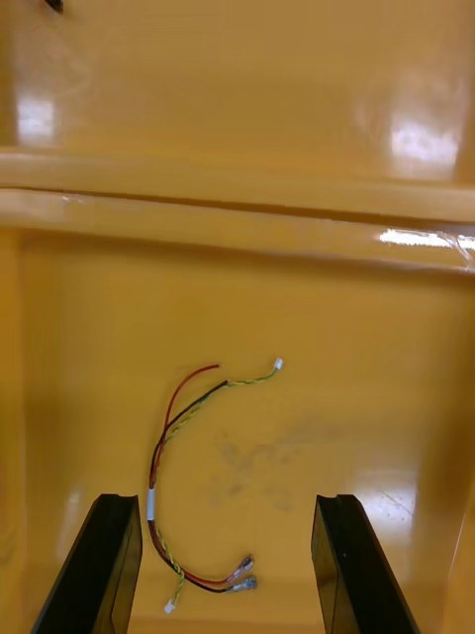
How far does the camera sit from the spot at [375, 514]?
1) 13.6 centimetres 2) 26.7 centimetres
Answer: 2
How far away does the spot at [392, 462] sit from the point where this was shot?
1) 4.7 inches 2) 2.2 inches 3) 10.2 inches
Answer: 3
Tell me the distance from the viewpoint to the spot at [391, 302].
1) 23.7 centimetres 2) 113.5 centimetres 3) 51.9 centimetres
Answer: 1
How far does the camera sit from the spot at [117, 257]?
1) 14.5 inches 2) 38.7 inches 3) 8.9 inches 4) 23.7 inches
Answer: 3
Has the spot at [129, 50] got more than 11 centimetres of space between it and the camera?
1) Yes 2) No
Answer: 1
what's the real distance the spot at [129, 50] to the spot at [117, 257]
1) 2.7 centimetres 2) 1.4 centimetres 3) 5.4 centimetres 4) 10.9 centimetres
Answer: 4
